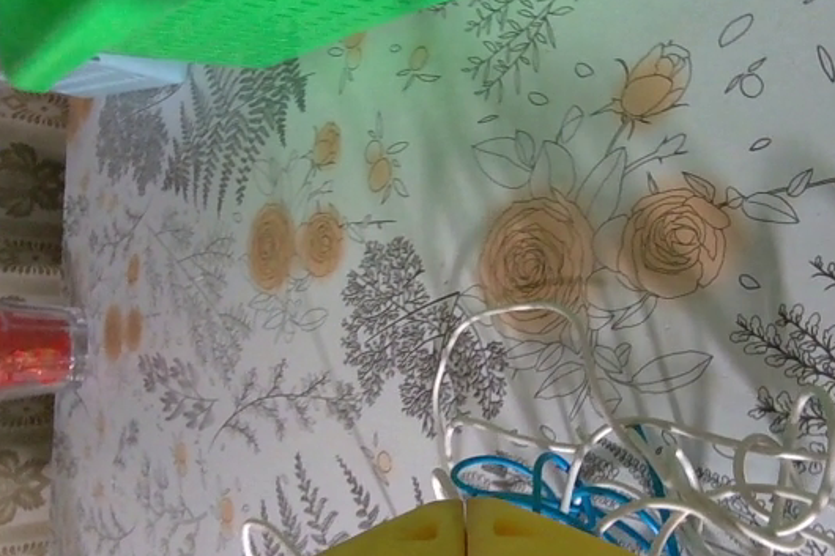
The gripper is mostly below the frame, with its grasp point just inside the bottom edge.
Counting only the direction the gripper points, the green basket at x=237, y=13 is ahead of the jaw tips by 13 cm.
Per the wrist feed, pointing the jaws at the green basket at x=237, y=13 needs a move up.
For the fingers to line up with the white basket at x=107, y=76, the hand should shift 19 cm left.
The white basket at x=107, y=76 lies ahead of the gripper tips, along the gripper axis, by 29 cm.
